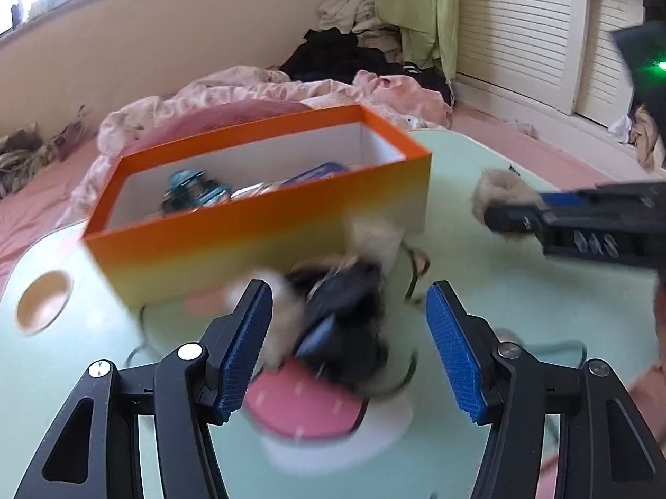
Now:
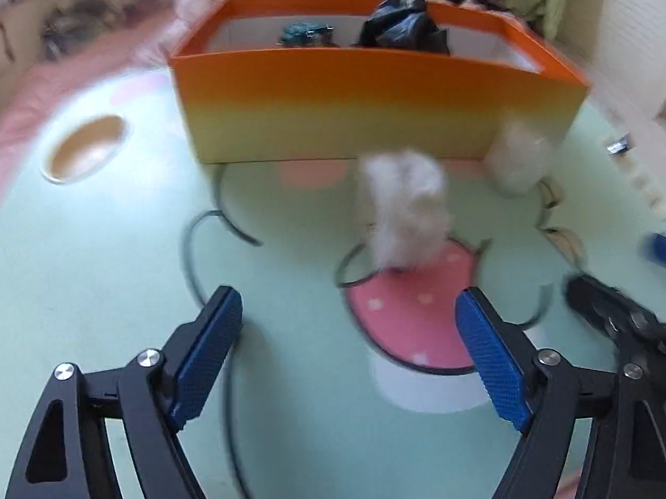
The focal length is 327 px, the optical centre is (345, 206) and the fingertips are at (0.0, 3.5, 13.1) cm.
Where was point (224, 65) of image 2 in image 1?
[121, 239]
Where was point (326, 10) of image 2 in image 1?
[203, 150]
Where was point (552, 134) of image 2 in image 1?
[404, 211]
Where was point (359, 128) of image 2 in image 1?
[233, 260]
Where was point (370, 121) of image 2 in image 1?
[245, 250]
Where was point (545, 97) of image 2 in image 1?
[388, 182]
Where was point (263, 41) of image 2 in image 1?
[154, 197]
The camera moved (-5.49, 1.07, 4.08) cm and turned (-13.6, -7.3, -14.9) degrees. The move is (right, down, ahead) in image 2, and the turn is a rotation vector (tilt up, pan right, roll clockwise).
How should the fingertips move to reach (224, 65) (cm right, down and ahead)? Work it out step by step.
In image 1: (121, 239)
Lens distortion: too large to triangulate
Depth by eye ≈ 12.4 cm
Right of the camera ≈ -5.2 cm
Down from the camera ≈ -6.1 cm
From the fingertips = (right, down, depth) - fingertips = (-5.2, -6.1, 12.4) - (0.0, 3.5, 13.1) = (-5.2, -9.6, -0.7) cm
Between the fingers? no
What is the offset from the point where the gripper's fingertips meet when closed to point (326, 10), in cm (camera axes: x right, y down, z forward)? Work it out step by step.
In image 1: (203, 150)
Lens distortion: too large to triangulate
Depth by eye ≈ 21.6 cm
Right of the camera ≈ -1.4 cm
Down from the camera ≈ -14.9 cm
From the fingertips = (right, down, depth) - fingertips = (-1.4, -14.9, 21.6) - (0.0, 3.5, 13.1) = (-1.4, -18.4, 8.5) cm
Between the fingers? no
